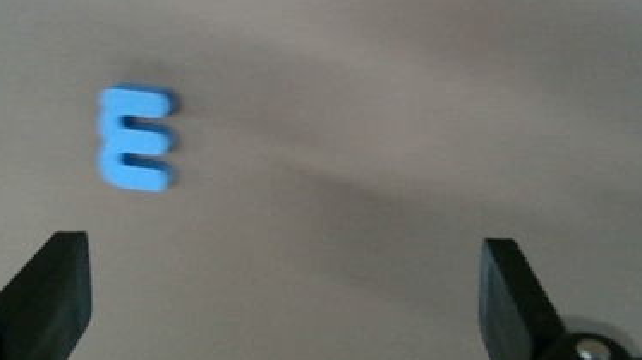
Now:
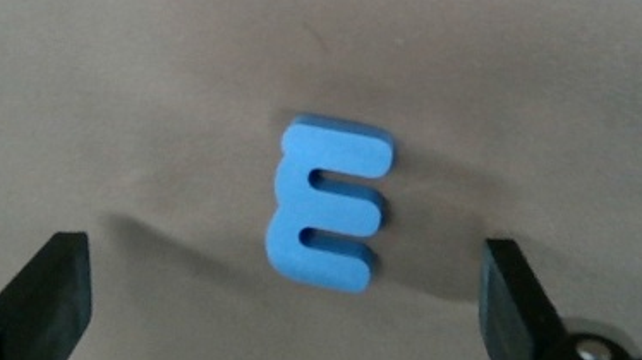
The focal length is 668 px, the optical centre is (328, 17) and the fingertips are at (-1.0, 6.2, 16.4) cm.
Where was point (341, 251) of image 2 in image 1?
[147, 166]
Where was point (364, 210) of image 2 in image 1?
[159, 138]
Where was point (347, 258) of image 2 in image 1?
[151, 170]
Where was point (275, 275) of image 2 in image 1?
[106, 184]
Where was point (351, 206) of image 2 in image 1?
[150, 137]
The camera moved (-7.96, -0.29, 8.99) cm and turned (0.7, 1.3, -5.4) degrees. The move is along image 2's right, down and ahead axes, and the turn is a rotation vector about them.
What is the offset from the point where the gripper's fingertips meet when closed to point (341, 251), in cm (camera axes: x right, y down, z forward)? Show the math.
Match in image 1: (147, 166)
Lens distortion: small
Corrected for the turn = (147, 166) rotated by (-0.7, -1.3, 5.4) degrees = (116, 157)
Parallax in x = 116 - 341 = -225 px
Pixels from centre = 116 - 328 = -212 px
Depth = (focal length * move right - pixels from centre * move ahead) / parallax = (668 * (-7.96) - (-212) * 8.99) / (-225) = (-5317.28 - (-1905.88)) / (-225) = -3411.4 / (-225) = 15.2 cm
Right of the camera = (x - centre x) * depth / focal length = (341 - 328) * 15.2 / 668 = 0.3 cm
Down from the camera = (y - centre y) * depth / focal length = (251 - 17) * 15.2 / 668 = 5.3 cm
From the fingertips = (right, down, depth) - fingertips = (0.3, 5.3, 15.2) - (-1.0, 6.2, 16.4) = (1.3, -0.9, -1.2) cm
If I closed now, would that point be between the fingertips? yes
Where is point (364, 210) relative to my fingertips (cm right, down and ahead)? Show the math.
Match in image 1: (159, 138)
Lens distortion: small
Corrected for the turn = (159, 138) rotated by (-0.7, -1.3, 5.4) degrees = (131, 130)
Parallax in x = 131 - 364 = -233 px
Pixels from centre = 131 - 328 = -197 px
Depth = (focal length * move right - pixels from centre * move ahead) / parallax = (668 * (-7.96) - (-197) * 8.99) / (-233) = (-5317.28 - (-1771.03)) / (-233) = -3546.25 / (-233) = 15.2 cm
Right of the camera = (x - centre x) * depth / focal length = (364 - 328) * 15.2 / 668 = 0.8 cm
Down from the camera = (y - centre y) * depth / focal length = (210 - 17) * 15.2 / 668 = 4.4 cm
From the fingertips = (right, down, depth) - fingertips = (0.8, 4.4, 15.2) - (-1.0, 6.2, 16.4) = (1.8, -1.8, -1.2) cm
If I closed now, would that point be between the fingertips? no
